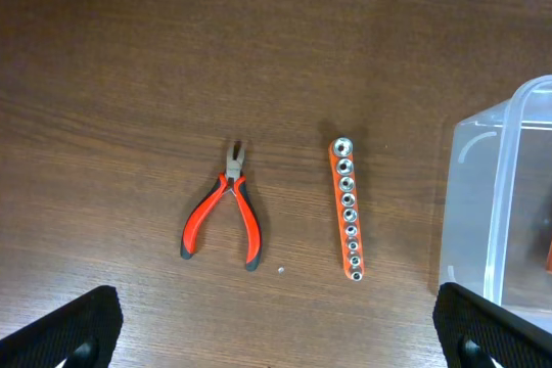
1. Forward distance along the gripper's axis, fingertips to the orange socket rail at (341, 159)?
Still 7.2in.
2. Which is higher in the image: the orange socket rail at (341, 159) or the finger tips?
The orange socket rail at (341, 159) is higher in the image.
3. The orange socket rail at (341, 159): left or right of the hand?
Looks like right.
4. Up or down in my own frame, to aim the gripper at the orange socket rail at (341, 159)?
Shift down.
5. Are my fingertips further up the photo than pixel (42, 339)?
Yes.
